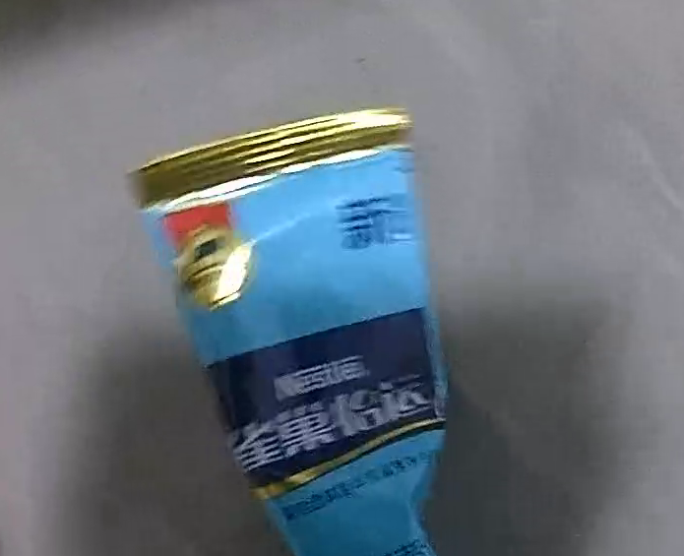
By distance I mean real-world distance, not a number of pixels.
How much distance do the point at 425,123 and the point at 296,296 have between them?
0.041 metres

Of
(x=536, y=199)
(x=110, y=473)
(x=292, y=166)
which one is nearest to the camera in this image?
(x=292, y=166)

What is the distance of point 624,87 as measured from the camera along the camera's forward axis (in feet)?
0.294

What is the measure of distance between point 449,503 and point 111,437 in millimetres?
68

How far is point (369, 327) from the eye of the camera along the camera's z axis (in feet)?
0.247

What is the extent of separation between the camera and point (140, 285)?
0.112 meters

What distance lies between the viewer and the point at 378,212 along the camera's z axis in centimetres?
7.5

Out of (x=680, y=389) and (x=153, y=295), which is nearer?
(x=680, y=389)

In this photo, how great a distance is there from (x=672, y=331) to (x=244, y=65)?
0.285ft

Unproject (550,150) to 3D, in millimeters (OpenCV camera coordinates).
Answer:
(32, -22, 93)

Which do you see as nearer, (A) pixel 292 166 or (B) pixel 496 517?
(A) pixel 292 166

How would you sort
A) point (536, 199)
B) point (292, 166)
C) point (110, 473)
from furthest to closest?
point (110, 473) > point (536, 199) > point (292, 166)

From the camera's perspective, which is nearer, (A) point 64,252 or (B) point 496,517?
(B) point 496,517

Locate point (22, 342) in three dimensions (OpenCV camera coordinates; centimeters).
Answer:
(-7.0, 1.0, 12.0)

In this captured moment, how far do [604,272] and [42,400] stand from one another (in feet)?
0.371

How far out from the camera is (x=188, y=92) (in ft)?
0.357

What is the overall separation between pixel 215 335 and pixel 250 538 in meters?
0.054

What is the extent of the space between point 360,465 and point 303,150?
0.135 ft

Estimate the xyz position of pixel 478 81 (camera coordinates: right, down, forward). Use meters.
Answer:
(0.021, -0.033, 0.095)

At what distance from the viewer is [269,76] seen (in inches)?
4.13

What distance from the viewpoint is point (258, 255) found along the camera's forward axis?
73 mm

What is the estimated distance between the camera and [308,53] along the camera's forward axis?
0.103 meters

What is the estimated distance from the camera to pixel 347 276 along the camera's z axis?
0.074 metres
